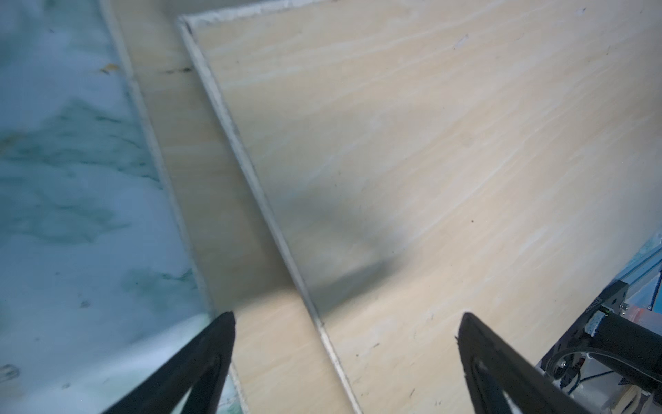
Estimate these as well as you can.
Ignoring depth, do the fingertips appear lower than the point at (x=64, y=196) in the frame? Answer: Yes.
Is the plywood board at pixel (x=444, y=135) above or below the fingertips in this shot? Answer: The plywood board at pixel (x=444, y=135) appears above the fingertips in the shot.
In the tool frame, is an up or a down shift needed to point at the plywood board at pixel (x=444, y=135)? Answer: The gripper should go up.
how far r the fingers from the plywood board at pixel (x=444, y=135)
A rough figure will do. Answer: Something like 95 mm.
